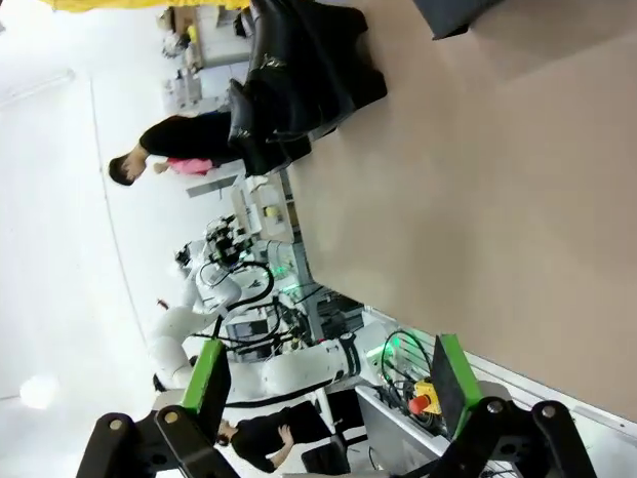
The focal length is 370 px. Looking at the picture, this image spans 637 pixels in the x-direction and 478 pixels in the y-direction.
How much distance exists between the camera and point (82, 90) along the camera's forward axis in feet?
11.717

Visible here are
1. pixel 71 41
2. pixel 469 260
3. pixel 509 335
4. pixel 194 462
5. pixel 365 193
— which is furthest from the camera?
pixel 71 41

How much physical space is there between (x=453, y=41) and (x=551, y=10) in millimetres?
143

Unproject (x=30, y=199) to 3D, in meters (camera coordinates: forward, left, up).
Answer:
(3.498, 3.448, 0.493)

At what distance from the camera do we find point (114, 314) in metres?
4.074

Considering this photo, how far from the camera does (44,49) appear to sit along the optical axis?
10.556ft

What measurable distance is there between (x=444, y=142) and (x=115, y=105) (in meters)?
4.442

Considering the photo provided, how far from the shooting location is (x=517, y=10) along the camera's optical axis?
0.272 metres

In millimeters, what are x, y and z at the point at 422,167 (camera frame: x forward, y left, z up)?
(506, -146, 101)

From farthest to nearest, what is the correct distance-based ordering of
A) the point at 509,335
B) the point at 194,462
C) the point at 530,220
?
the point at 509,335 → the point at 530,220 → the point at 194,462

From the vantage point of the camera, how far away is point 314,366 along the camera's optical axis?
3.303 ft

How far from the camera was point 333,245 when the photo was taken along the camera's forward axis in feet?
3.123

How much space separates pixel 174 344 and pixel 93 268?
12.117 feet

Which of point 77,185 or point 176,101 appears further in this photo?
point 176,101

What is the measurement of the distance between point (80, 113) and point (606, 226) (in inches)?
188.46

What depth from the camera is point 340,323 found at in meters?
2.288

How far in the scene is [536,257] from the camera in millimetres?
340

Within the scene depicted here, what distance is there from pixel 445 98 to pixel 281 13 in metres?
0.282

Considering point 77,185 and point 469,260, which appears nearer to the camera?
point 469,260

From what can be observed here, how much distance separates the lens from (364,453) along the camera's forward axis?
2.731 m

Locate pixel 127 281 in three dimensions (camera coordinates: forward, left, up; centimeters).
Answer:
(414.1, 234.3, -51.4)

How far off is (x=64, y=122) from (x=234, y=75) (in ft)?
7.020
